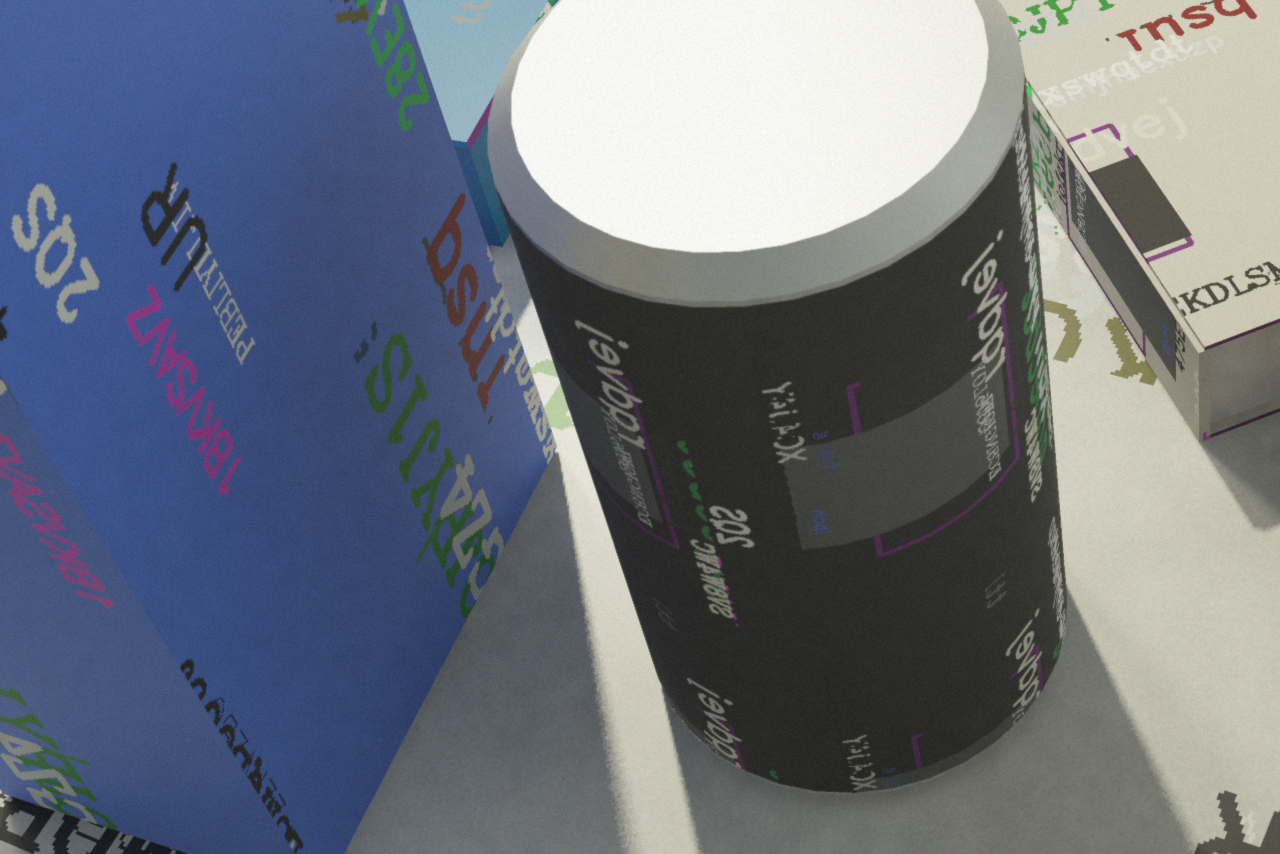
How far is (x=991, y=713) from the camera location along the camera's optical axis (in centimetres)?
35.4

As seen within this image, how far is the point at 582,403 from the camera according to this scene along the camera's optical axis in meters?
0.309

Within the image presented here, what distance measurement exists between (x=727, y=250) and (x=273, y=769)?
121 millimetres

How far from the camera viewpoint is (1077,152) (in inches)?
15.93

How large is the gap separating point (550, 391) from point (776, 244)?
158 millimetres

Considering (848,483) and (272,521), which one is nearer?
(848,483)

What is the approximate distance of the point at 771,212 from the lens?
27.4 cm

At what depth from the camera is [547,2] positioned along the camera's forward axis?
1.468 ft

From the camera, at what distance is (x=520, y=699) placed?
38.6 centimetres

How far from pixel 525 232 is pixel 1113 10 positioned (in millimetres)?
177

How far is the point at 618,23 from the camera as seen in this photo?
0.980 ft

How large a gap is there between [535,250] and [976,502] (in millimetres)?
71

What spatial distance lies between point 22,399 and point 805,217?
92 mm

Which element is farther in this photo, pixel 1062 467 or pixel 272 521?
pixel 1062 467

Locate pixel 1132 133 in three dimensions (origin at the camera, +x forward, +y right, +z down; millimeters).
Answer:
(405, 83, -50)

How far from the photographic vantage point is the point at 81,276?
281 millimetres

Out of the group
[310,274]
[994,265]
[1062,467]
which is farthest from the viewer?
[1062,467]

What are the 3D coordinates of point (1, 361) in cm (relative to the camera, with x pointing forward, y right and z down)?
(27.1, -7.2, -0.7)

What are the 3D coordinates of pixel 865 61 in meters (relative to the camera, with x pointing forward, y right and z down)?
(0.287, 0.027, -0.044)

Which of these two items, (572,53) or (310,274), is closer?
(572,53)

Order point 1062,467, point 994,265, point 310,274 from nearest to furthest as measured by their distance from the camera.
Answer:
1. point 994,265
2. point 310,274
3. point 1062,467

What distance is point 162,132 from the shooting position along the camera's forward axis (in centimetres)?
29.0

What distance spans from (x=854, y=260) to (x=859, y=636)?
0.073 metres
